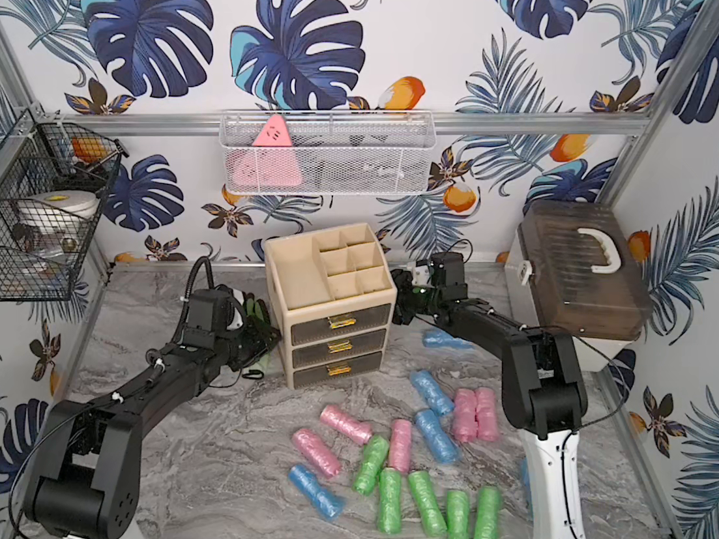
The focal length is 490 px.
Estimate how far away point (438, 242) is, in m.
1.25
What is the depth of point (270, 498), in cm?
87.8
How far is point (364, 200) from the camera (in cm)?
114.4
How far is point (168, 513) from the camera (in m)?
0.86
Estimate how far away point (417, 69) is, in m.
0.89
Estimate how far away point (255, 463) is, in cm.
91.9
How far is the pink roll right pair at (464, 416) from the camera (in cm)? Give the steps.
Endpoints: (464, 388), (464, 443)
Real span ≈ 11.1 cm
Span in pixels = 443 − 388 = 55 px
Distance = focal length × real span / span in pixels = 490 × 11.1 / 55 = 98.9 cm
